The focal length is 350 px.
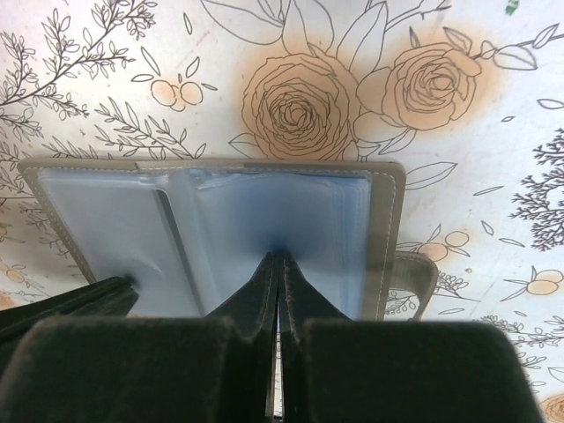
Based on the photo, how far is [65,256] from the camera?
0.625ft

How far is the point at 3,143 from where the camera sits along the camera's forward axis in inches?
5.87

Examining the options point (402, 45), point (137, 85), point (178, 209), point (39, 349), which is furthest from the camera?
point (178, 209)

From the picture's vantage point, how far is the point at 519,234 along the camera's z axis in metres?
0.128

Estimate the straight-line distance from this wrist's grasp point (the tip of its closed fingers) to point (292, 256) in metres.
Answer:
0.006

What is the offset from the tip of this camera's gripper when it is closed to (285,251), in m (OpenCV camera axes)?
(0.003, -0.004, 0.002)

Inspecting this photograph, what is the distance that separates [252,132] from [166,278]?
0.318ft

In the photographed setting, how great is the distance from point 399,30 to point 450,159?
45mm

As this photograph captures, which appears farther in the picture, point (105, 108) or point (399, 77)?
point (105, 108)

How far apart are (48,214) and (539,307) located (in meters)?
0.234

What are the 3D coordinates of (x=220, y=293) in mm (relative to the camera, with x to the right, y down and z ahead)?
(-32, 41, 181)

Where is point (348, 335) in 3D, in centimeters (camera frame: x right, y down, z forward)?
(0.6, 1.1, 3.3)

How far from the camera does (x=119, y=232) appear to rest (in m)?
0.167

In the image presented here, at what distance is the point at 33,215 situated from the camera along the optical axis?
17.5cm

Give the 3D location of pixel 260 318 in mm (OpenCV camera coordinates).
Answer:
(-5, 24, 79)

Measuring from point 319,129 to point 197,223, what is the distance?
0.233 feet

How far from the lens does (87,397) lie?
0.029 meters

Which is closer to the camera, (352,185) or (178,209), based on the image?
(352,185)

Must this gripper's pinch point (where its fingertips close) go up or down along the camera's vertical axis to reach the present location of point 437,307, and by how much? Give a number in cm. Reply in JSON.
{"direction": "down", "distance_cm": 2.3}

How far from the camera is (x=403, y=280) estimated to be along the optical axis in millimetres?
153

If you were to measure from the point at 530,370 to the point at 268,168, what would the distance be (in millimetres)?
169

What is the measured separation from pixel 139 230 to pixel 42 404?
0.469ft

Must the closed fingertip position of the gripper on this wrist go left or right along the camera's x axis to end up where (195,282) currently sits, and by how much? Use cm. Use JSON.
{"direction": "left", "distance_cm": 4.4}

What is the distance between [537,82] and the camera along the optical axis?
0.319ft

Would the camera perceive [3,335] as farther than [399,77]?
Yes

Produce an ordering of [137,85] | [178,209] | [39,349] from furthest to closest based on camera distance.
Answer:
[178,209]
[137,85]
[39,349]

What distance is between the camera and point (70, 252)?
0.185 meters
